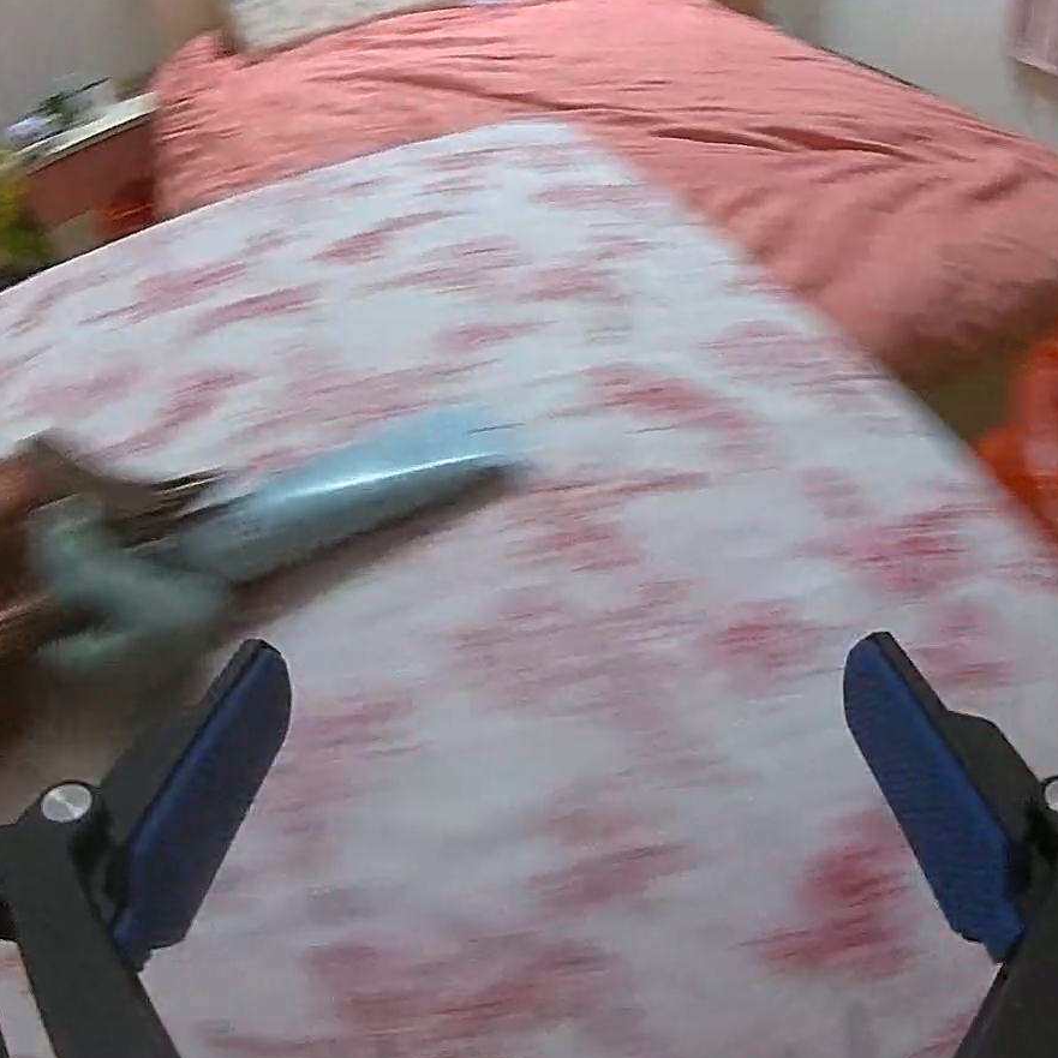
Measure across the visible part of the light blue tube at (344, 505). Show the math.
Real span ≈ 2.4 cm
Endpoints: (324, 457), (357, 536)
Apparent span = √((357 − 324)² + (536 − 457)²) = 86 px
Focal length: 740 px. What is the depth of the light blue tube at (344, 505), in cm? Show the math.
Distance from the camera = focal length × real span ÷ apparent span = 740 × 2.4 ÷ 86 = 20.7 cm
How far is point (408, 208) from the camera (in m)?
0.334
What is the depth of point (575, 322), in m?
0.263
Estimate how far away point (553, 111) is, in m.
1.126
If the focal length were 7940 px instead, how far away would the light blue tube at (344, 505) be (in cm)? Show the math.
Distance from the camera = focal length × real span ÷ apparent span = 7940 × 2.4 ÷ 86 = 221.6 cm
